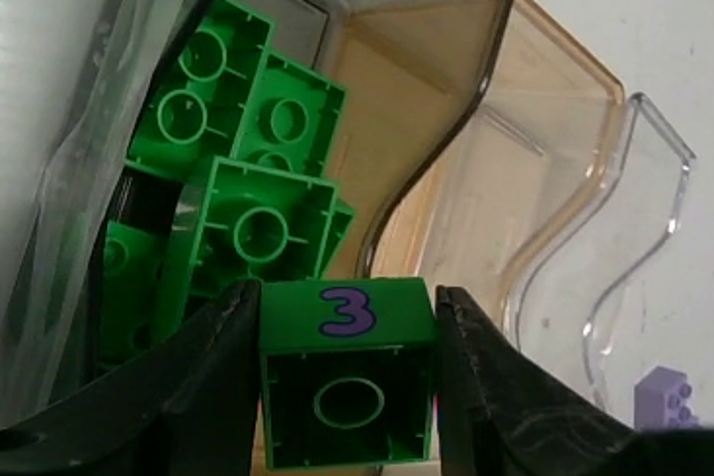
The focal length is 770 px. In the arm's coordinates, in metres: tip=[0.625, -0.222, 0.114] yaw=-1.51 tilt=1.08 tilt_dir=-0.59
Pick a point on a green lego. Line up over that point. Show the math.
Green lego: at (346, 346)
Where the gripper would land: (350, 302)
Offset right in the image ≈ -0.014 m
Offset up in the image ≈ -0.003 m
Image right, in the arm's axes = (cos(yaw), sin(yaw)) = (cos(-1.51), sin(-1.51)) = (0.061, -0.998)
Image up, in the arm's axes = (-sin(yaw), cos(yaw)) = (0.998, 0.061)
Move = offset right × image right + offset up × image up = -0.014 × (0.061, -0.998) + (-0.003) × (0.998, 0.061) = (-0.004, 0.014) m
New position = tip + move = (0.625, -0.222) + (-0.004, 0.014) = (0.621, -0.208) m
Distance to move = √((-0.004)² + 0.014²) = 0.015 m
Lined up before the move (within 0.02 m)? 0.015 < 0.02, so yes
